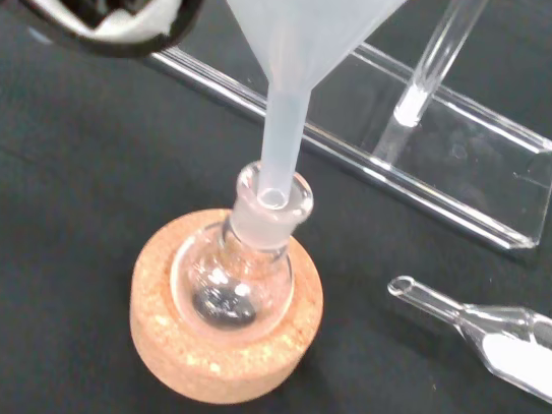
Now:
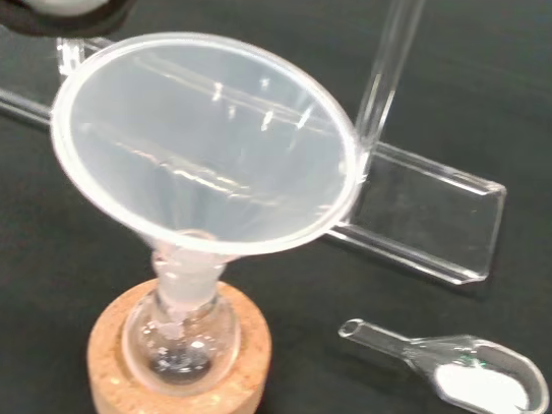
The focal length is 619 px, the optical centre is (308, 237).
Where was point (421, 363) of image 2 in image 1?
[470, 331]
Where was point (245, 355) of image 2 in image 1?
[297, 307]
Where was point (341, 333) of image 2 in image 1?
[390, 289]
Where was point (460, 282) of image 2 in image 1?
[509, 246]
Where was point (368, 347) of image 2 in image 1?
[414, 306]
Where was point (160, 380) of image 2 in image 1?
[207, 323]
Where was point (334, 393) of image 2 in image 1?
[379, 352]
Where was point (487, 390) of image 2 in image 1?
[535, 365]
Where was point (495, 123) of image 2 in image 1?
out of view
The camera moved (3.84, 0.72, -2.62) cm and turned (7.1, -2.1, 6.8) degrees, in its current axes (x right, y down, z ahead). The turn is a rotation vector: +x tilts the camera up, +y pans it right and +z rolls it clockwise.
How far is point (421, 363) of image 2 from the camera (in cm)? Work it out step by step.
Same point in image 1: (470, 331)
Lens distortion: small
Corrected for the turn = (470, 331) rotated by (-7.1, 2.1, -6.8) degrees = (514, 390)
Parallax in x = 514 - 421 = 93 px
Pixels from centre = 514 - 308 = 206 px
Depth = (focal length × move right - pixels from centre × move ahead) / parallax = (619 × 3.84 - 206 × (-2.62)) / 93 = (2376.96 - (-539.72)) / 93 = 2916.68 / 93 = 31.4 cm
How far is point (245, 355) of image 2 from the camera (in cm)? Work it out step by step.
Same point in image 1: (297, 307)
Lens distortion: small
Corrected for the turn = (297, 307) rotated by (-7.1, 2.1, -6.8) degrees = (333, 386)
Parallax in x = 333 - 245 = 88 px
Pixels from centre = 333 - 308 = 25 px
Depth = (focal length × move right - pixels from centre × move ahead) / parallax = (619 × 3.84 - 25 × (-2.62)) / 88 = (2376.96 - (-65.5)) / 88 = 2442.46 / 88 = 27.8 cm
